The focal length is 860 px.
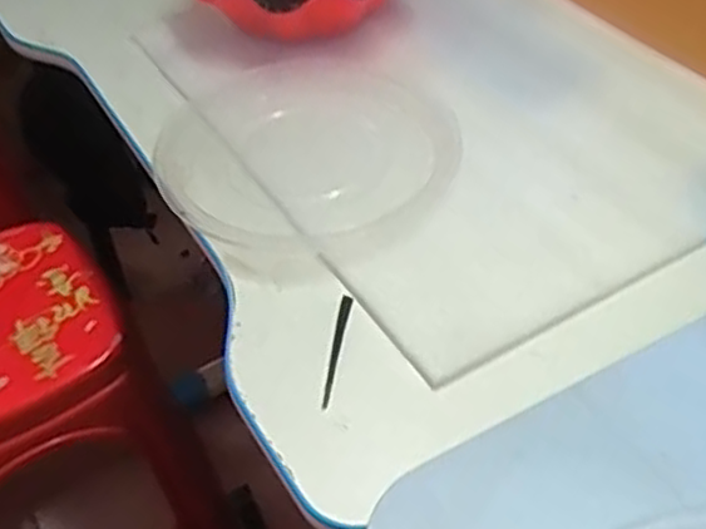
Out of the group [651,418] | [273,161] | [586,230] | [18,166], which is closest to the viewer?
[651,418]

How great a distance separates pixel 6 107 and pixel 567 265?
0.981m

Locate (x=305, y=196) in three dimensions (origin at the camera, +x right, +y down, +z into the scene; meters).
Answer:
(-0.037, -0.052, 0.658)

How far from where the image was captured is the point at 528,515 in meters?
0.405

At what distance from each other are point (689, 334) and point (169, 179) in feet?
1.281

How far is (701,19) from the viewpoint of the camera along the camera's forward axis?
737 millimetres

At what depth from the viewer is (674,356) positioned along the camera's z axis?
1.504 ft

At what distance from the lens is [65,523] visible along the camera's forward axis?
4.374 feet

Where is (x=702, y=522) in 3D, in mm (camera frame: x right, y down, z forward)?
(157, 116, 387)

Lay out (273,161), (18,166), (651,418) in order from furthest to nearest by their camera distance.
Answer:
(18,166), (273,161), (651,418)

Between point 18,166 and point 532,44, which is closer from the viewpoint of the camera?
point 532,44

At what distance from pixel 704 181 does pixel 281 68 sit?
347mm

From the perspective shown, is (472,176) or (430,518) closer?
(430,518)

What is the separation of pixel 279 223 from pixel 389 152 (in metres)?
0.107

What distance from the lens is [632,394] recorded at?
0.447m

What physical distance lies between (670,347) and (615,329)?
113mm

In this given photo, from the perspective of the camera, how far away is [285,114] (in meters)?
0.695

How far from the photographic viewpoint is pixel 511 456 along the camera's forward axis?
423mm

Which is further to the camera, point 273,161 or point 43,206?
point 43,206

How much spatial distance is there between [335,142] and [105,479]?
33.89 inches

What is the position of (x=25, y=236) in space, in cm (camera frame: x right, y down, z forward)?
(-36.5, -3.2, 95.6)

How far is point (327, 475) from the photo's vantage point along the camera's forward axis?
49.6 cm

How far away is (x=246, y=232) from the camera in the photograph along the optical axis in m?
0.643
